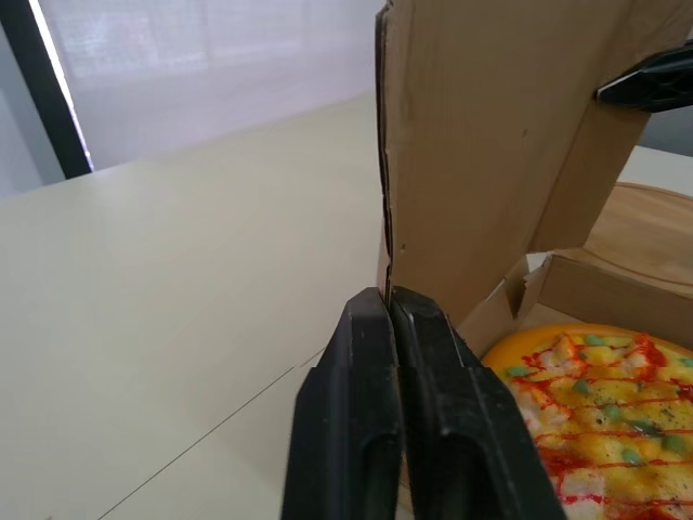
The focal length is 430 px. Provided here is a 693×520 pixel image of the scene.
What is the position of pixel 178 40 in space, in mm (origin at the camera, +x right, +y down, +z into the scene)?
(-294, -381, 730)

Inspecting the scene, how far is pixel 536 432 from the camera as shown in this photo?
8.14 inches

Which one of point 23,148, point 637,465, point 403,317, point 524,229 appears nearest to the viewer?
point 403,317

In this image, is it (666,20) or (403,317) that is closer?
(403,317)

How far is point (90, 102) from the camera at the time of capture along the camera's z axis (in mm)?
669

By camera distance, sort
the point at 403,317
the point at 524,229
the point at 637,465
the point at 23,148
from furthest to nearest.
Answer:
the point at 23,148 → the point at 524,229 → the point at 637,465 → the point at 403,317

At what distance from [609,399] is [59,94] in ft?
2.501

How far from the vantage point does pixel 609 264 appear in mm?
286

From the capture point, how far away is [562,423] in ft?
0.692

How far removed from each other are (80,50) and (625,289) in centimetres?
75.9

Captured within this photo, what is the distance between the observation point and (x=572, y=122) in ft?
0.719

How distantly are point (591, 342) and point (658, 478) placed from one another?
8.0 centimetres

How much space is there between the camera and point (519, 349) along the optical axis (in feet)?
0.831

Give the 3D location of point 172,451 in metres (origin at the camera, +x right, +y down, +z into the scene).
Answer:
(-0.093, 0.101, 0.224)

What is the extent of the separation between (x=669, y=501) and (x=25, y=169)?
805 mm

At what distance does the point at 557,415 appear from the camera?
213mm

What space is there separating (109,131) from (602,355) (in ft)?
2.511

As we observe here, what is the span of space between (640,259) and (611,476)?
178 mm

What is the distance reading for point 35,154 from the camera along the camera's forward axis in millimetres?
636

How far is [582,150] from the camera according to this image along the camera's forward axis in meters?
0.240

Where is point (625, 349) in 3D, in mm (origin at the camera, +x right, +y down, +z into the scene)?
(163, 52, 249)

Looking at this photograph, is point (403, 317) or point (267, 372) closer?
point (403, 317)

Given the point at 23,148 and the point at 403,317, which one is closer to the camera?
the point at 403,317
